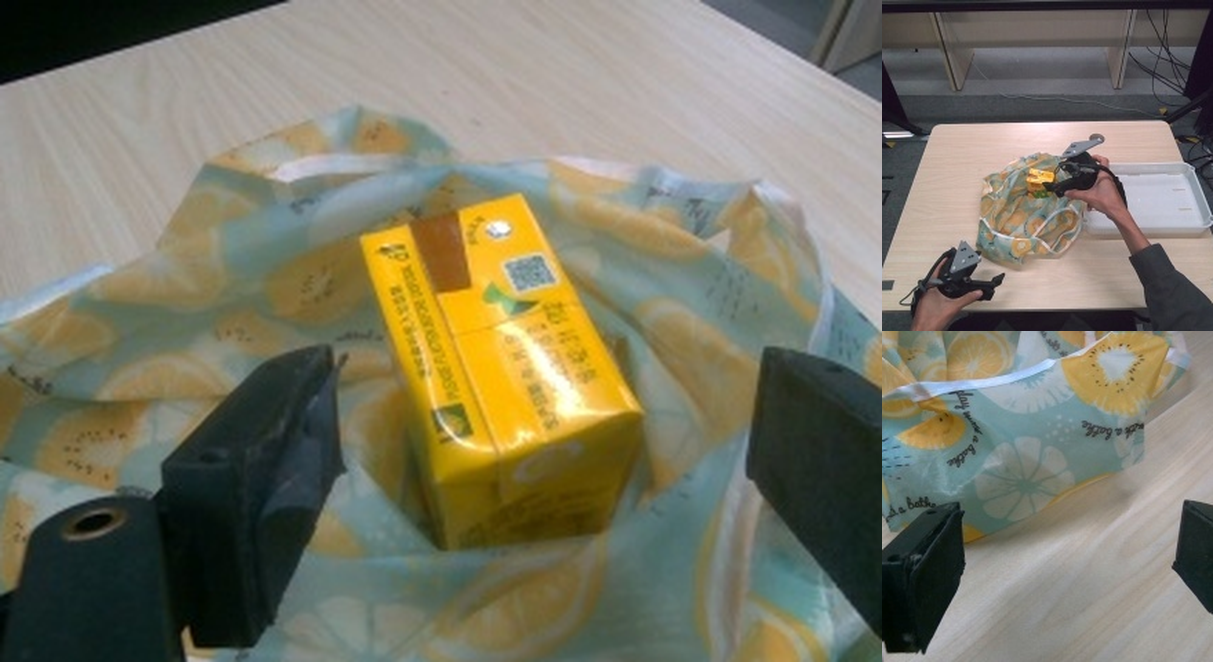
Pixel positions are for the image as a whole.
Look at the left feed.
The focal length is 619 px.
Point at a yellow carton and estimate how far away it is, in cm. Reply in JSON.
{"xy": [497, 374], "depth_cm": 12.1}
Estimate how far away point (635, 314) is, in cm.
16.9
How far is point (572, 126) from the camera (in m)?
0.340
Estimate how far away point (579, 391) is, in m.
0.119
